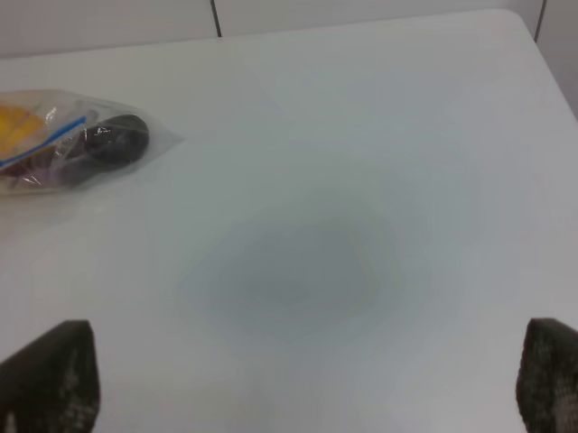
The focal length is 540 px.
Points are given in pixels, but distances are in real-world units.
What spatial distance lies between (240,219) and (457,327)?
0.193m

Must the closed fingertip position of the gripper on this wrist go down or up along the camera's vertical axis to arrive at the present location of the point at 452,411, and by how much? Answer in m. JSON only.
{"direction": "down", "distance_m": 0.088}

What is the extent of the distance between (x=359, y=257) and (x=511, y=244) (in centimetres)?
11.5

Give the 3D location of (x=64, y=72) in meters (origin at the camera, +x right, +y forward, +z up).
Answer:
(-0.259, 0.640, 0.172)

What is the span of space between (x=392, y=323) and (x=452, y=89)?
10.86 inches

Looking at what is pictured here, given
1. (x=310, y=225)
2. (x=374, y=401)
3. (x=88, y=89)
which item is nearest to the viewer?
(x=374, y=401)

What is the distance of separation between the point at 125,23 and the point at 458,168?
1.398ft

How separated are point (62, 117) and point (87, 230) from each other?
11.8cm

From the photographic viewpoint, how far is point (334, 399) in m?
0.353

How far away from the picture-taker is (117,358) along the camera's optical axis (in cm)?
38.8

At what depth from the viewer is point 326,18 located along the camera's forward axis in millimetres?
643

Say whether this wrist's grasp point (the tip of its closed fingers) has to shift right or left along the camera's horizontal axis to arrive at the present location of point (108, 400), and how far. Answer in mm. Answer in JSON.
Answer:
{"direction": "left", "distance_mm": 124}

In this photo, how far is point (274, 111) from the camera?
1.815 feet

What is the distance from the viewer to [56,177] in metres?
0.508

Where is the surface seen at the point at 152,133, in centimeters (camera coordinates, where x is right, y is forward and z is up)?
(-13.6, 54.9, 8.7)

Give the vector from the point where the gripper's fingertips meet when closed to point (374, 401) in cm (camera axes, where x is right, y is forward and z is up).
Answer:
(5.1, 22.9, -8.5)

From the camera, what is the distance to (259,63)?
24.07 inches

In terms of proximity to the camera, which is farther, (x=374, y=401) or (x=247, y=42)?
(x=247, y=42)

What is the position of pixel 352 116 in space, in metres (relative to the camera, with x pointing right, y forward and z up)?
(0.064, 0.536, 0.102)

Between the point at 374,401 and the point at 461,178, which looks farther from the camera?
the point at 461,178

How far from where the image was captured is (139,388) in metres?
0.372

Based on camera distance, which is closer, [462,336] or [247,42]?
[462,336]

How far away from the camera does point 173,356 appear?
15.15 inches

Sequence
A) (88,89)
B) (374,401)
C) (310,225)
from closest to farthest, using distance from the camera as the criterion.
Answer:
1. (374,401)
2. (310,225)
3. (88,89)

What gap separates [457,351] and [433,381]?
0.027 metres

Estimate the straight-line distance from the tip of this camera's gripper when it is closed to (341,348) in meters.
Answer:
0.264

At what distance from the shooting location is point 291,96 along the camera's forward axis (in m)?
0.566
